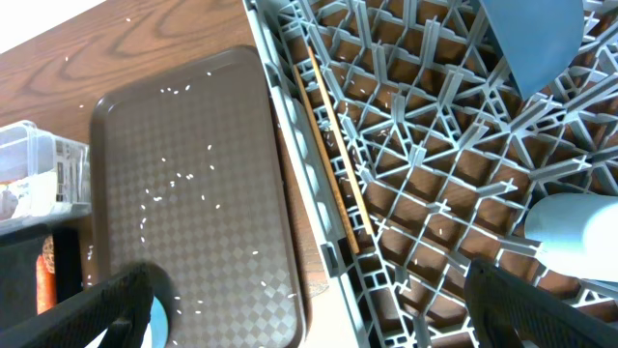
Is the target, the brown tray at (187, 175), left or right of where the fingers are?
left

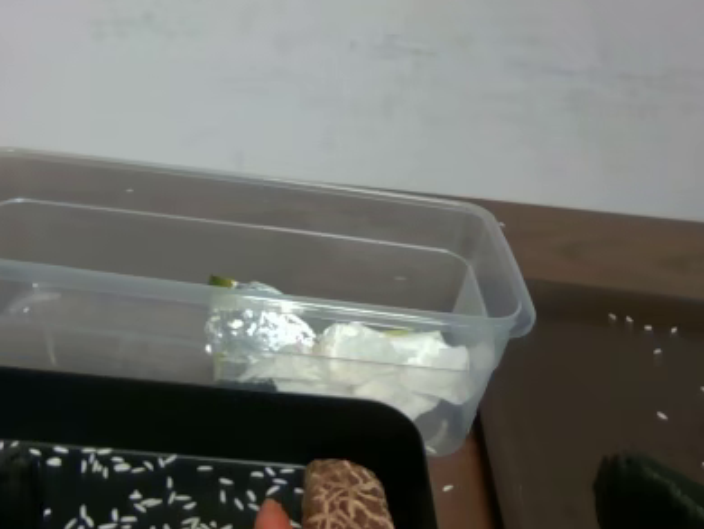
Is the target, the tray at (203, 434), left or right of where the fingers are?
left

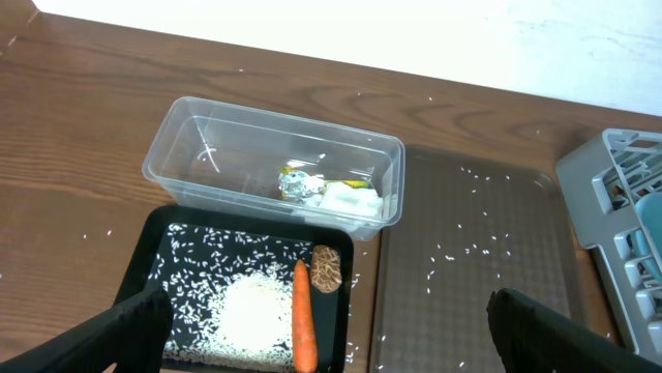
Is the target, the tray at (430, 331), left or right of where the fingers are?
right

